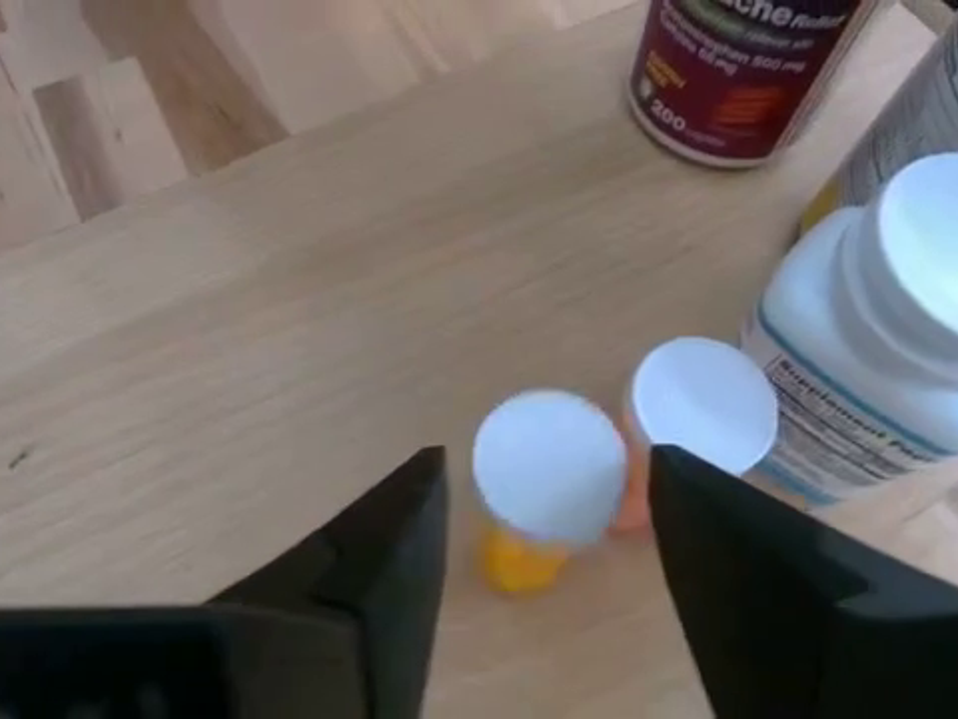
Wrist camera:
How far vertically does the white bottle sit from the gripper's forward line, in the gripper's own frame?
A) 2.6 cm down B) 2.6 cm up
B
The pinkish twin: nearer than 1 cm to the end effector's fingertips?
A) No B) Yes
A
Where does the white bottle sit laterally compared with the fingertips?
A) 5.6 cm right B) 5.6 cm left
A
